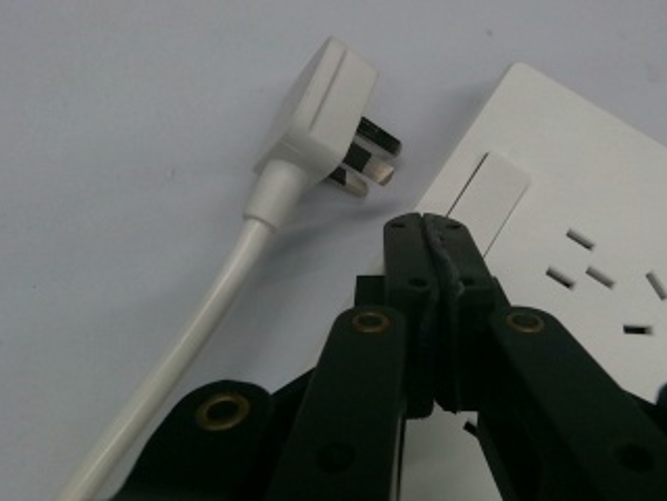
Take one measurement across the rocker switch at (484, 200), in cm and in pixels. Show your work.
True span ≈ 1.3 cm
Opposite edges: (465, 188), (507, 215)
Span in pixels = √((507 − 465)² + (215 − 188)²) = 50 px
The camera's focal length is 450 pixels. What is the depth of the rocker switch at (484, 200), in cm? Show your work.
Depth = focal length × true span ÷ span in pixels = 450 × 1.3 ÷ 50 = 11.7 cm
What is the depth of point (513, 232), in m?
0.118
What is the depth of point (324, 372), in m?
0.061
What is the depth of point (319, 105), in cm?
11.3
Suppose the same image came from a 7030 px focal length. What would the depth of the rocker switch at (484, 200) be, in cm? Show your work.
Depth = focal length × true span ÷ span in pixels = 7030 × 1.3 ÷ 50 = 182.8 cm
